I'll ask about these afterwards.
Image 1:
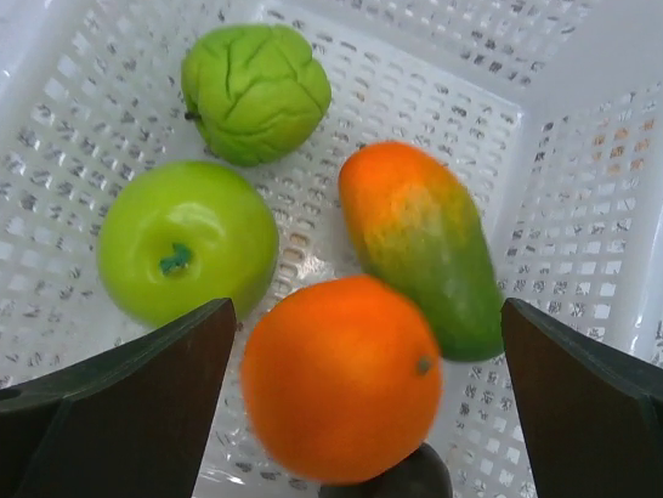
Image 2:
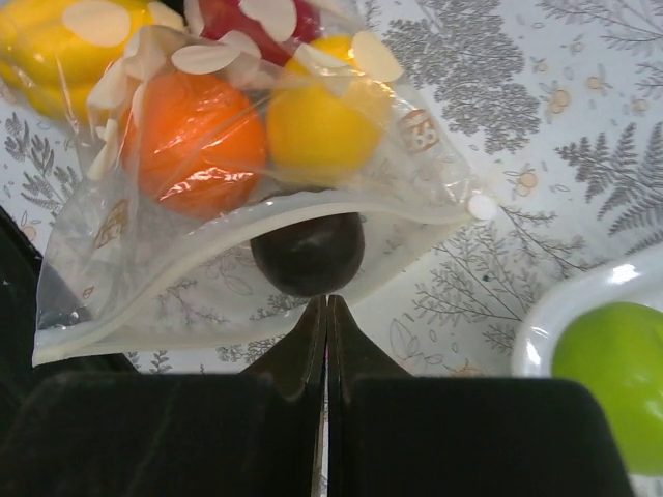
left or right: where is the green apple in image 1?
Left.

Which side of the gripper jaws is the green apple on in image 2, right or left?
Right.

